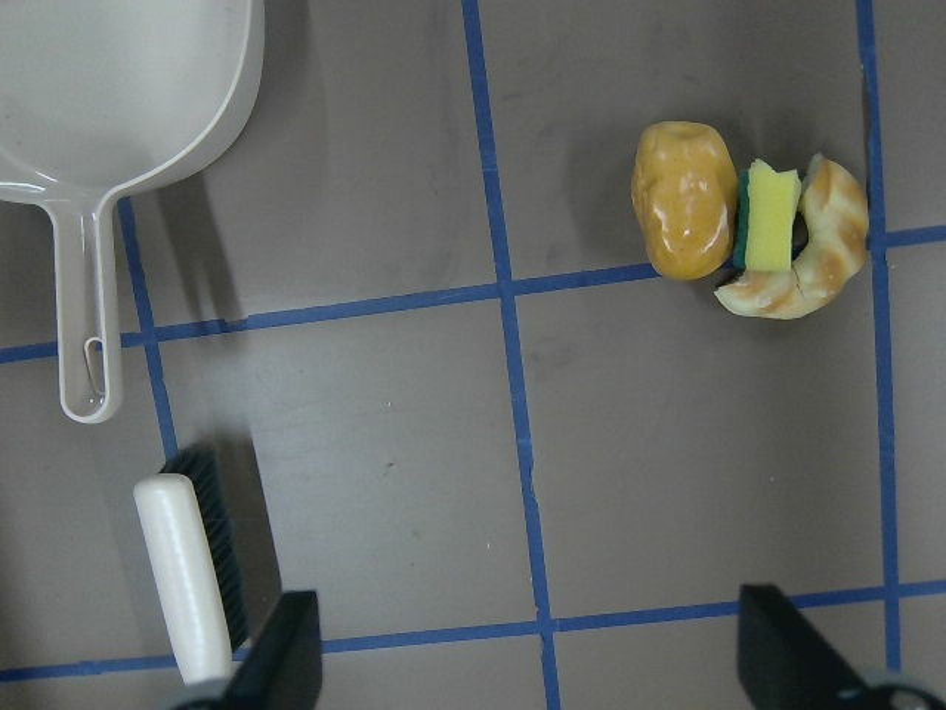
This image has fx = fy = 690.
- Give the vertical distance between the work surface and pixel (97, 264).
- around 6.8 cm
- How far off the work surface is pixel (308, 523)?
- around 0.0 cm
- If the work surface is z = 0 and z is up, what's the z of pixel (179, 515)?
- around 5.8 cm
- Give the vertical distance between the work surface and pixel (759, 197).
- around 6.0 cm
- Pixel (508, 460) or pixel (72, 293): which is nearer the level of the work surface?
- pixel (508, 460)
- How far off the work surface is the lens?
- around 45.1 cm
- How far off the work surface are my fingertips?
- around 30.1 cm
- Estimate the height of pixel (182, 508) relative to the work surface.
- around 5.6 cm
